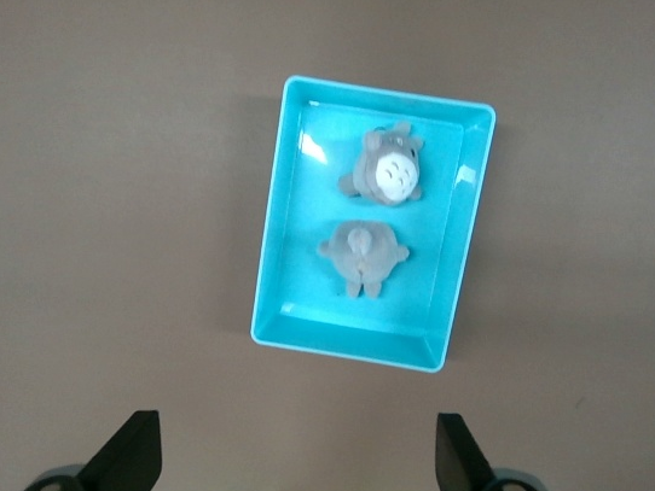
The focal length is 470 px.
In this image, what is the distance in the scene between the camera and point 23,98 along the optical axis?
0.652 m

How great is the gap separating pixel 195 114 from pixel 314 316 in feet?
1.074

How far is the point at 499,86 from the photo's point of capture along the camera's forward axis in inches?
24.50

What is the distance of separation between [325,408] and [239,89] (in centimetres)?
47.3

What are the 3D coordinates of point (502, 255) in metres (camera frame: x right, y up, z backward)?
(0.244, -0.014, -0.652)

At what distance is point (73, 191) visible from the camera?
0.666 meters

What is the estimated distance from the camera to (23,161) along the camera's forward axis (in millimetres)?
663

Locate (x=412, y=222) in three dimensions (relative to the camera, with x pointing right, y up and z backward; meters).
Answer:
(0.118, 0.031, -0.652)

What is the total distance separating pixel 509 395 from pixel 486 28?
1.675 feet

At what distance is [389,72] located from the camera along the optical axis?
62.7 cm

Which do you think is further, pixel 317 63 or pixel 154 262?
pixel 154 262

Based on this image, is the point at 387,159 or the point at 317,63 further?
the point at 317,63

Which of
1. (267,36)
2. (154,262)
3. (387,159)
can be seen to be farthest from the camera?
(154,262)

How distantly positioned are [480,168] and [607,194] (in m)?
0.220

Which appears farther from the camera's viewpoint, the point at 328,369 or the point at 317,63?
the point at 328,369

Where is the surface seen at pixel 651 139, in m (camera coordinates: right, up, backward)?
(0.431, 0.141, -0.622)

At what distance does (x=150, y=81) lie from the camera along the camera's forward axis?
2.103 feet

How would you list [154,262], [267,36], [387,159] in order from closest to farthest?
[387,159] < [267,36] < [154,262]

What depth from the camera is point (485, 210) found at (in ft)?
2.118

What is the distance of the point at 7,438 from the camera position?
28.52 inches

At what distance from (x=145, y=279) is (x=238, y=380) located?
20.3cm

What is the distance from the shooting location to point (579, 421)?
0.679m

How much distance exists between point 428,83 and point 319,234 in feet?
0.815
